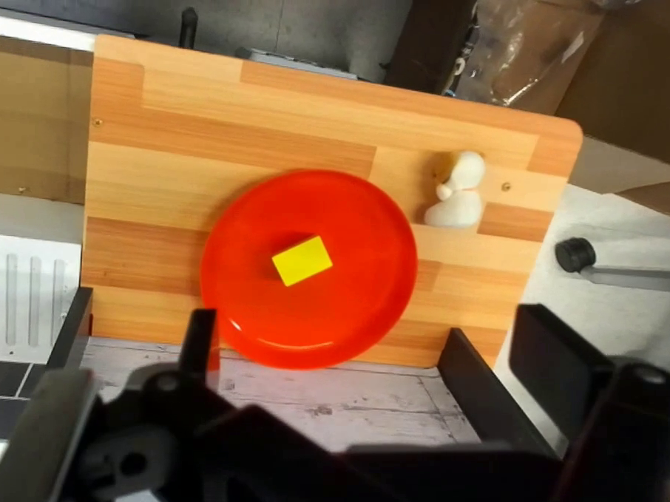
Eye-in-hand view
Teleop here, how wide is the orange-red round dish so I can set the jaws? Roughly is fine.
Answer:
About 7 inches
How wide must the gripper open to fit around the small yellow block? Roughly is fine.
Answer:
About 1 inch
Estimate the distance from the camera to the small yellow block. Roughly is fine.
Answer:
About 17 inches
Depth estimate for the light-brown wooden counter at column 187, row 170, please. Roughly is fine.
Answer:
About 17 inches
